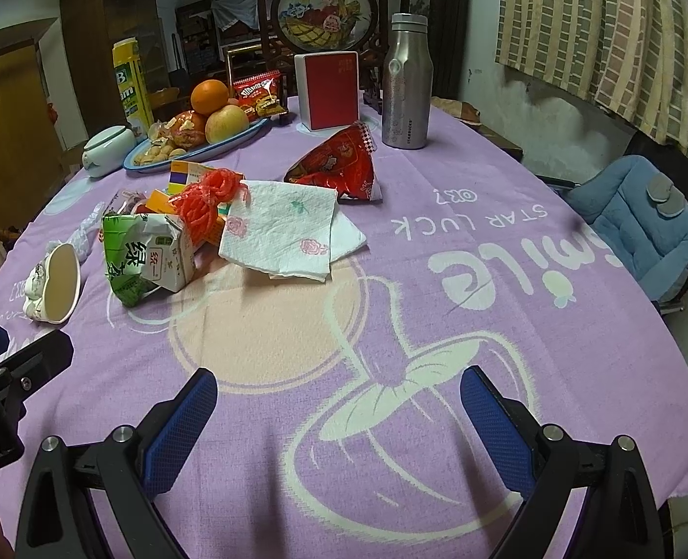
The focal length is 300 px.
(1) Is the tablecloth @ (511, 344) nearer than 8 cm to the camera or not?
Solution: No
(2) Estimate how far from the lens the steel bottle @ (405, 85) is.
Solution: The steel bottle @ (405, 85) has a depth from the camera of 34.8 cm.
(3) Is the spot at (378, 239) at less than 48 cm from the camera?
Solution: Yes
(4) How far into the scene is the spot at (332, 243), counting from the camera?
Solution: The distance between the lens and the spot at (332, 243) is 25.1 cm.
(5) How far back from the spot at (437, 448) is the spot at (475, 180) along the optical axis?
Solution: Seen from the camera, the spot at (475, 180) lies further off than the spot at (437, 448) by about 20.2 cm.
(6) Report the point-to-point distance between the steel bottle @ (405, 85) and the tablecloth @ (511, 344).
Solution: Measured in 3D, the distance from the steel bottle @ (405, 85) to the tablecloth @ (511, 344) is 35.6 cm.
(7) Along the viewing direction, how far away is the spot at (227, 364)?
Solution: From the viewpoint of this photo, the spot at (227, 364) is 18.2 cm away.
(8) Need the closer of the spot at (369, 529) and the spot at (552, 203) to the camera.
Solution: Of the spot at (552, 203) and the spot at (369, 529), the one nearer the lens is the spot at (369, 529).
